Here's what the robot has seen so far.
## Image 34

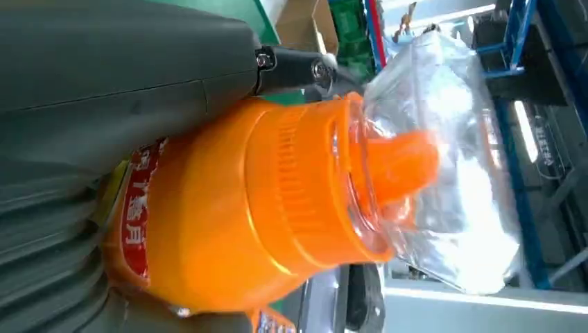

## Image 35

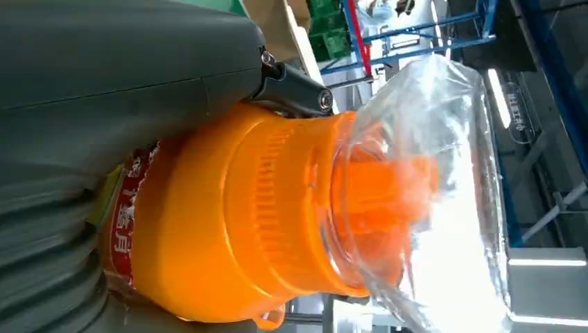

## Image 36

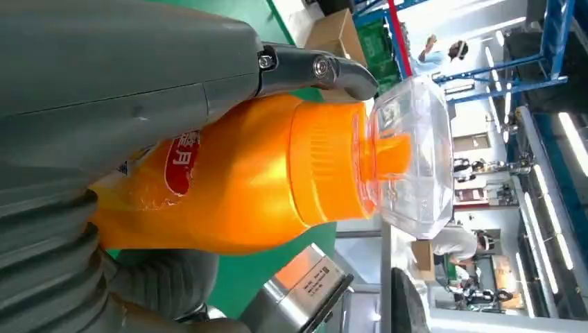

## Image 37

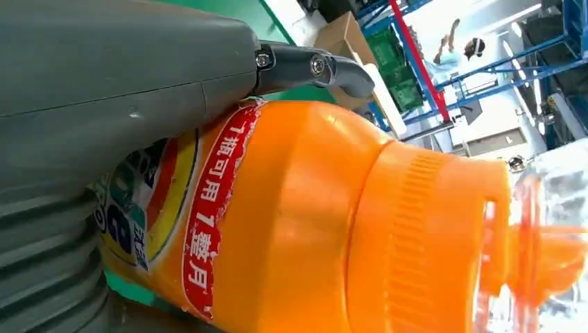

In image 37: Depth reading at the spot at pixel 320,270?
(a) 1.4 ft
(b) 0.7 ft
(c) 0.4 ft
(c) 0.4 ft

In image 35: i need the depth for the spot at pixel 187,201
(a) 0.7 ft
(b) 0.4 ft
(b) 0.4 ft

